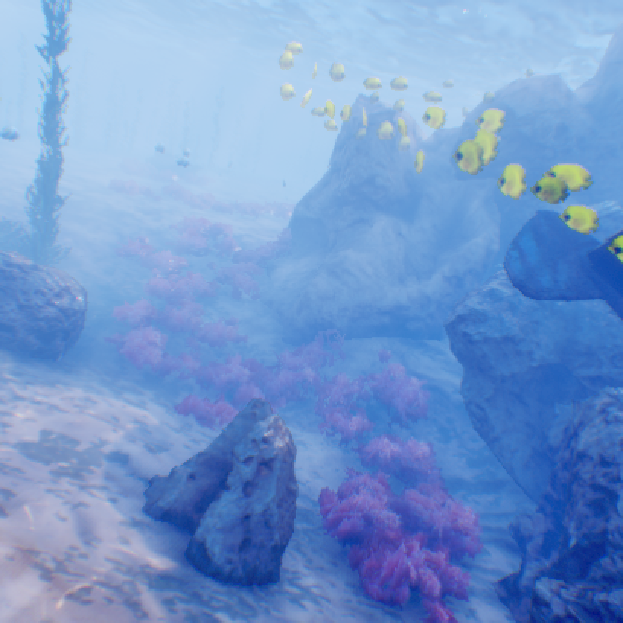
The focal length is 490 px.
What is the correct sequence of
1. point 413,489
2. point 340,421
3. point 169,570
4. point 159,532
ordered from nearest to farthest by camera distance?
point 169,570 < point 159,532 < point 413,489 < point 340,421

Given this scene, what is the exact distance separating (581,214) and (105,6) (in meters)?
51.6

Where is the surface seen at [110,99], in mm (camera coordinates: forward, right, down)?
(53796, -22042, -23515)

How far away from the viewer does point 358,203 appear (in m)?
17.1

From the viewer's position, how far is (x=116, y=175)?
3259 centimetres

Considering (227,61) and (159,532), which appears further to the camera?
(227,61)

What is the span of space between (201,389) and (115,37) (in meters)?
65.8

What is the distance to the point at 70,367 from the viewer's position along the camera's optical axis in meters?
11.4

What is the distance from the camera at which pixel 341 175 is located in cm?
1800

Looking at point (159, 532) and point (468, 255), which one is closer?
point (159, 532)

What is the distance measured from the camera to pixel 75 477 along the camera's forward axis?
22.9 feet

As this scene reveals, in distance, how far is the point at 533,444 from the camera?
35.2 feet

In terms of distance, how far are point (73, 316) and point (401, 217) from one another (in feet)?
37.6

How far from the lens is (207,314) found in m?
16.9

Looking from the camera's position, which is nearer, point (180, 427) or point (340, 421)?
point (180, 427)

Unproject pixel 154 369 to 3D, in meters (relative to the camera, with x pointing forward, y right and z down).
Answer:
(13.33, -4.11, 1.48)

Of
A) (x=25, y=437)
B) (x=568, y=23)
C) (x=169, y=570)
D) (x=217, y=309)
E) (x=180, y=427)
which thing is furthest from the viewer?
(x=568, y=23)

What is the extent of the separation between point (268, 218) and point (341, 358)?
612 inches

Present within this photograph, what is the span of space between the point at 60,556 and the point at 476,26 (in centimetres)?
2943

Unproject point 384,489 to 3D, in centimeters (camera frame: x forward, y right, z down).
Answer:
(968, 145, 344)

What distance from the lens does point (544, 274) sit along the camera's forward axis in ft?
30.9

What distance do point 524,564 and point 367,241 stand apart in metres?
10.6

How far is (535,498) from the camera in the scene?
10.4 metres
